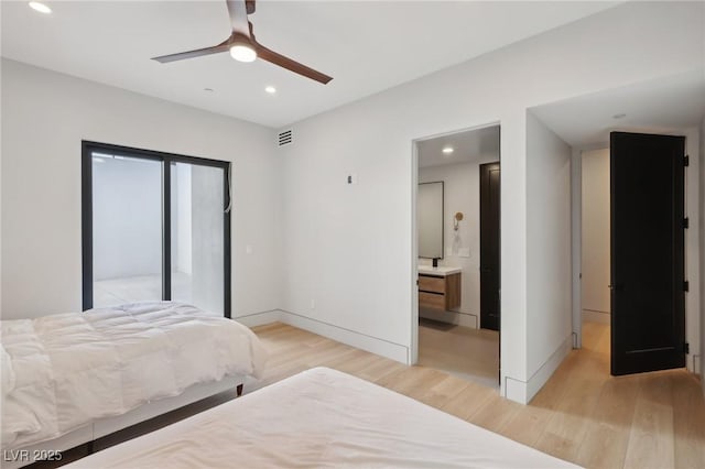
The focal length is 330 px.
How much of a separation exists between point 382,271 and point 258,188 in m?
2.36

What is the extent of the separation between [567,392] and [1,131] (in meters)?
5.55

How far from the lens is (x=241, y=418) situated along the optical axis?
4.35 feet

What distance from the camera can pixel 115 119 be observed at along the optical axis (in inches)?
144

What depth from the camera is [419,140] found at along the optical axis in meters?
3.47

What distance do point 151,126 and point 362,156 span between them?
251 centimetres

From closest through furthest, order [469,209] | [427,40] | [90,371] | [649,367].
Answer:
[90,371], [427,40], [649,367], [469,209]

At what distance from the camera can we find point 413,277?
3516 mm

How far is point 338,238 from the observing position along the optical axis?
14.1ft

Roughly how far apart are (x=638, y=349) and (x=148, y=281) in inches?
211

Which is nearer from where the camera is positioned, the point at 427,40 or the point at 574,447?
the point at 574,447

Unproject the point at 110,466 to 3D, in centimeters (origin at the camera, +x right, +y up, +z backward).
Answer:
(-78, -74, -107)

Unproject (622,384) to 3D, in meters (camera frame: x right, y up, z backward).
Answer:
(2.47, -1.37, -3.05)

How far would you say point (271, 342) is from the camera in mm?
4203

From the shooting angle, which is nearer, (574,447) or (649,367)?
(574,447)

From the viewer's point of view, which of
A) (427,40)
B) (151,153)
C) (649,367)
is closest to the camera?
(427,40)

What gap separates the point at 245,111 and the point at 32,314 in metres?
3.14

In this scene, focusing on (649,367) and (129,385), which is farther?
(649,367)

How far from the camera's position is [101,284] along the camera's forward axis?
376 cm

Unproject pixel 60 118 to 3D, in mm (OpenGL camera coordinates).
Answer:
(-2923, 1161, -3332)

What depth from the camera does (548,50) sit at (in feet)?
8.46

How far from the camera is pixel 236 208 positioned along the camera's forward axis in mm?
4691

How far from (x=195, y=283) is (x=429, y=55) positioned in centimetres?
393
